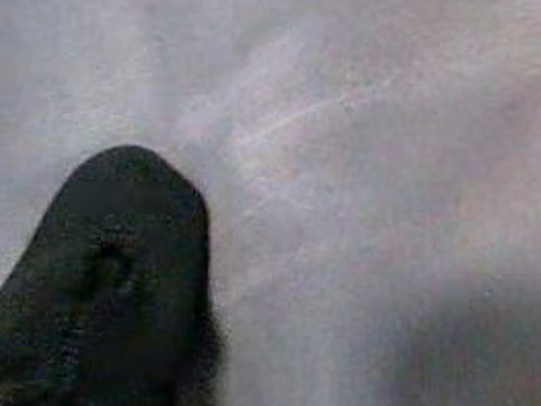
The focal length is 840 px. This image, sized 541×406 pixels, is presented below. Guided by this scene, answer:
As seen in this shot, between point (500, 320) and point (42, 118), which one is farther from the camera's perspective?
point (42, 118)

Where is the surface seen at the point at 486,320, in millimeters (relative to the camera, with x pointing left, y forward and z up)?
(-20, 76, -11)

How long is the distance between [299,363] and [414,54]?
3.3 cm

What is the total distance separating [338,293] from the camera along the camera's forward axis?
0.269 feet

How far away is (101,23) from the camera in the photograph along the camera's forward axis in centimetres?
10.8

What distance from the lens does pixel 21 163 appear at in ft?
0.379

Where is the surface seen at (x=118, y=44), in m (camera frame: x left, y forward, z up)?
(0.019, 0.106, 0.020)

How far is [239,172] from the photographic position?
0.301 ft

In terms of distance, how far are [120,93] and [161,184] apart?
0.054 ft

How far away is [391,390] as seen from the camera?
7.8 centimetres

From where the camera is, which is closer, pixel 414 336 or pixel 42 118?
pixel 414 336

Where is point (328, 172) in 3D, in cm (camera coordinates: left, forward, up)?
(-0.6, 8.6, 0.3)

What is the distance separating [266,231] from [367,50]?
0.071ft

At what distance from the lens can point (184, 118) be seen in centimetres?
9.9

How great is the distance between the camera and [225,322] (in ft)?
0.293

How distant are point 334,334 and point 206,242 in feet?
0.064

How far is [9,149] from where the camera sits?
0.384 ft

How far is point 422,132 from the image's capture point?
0.270 ft
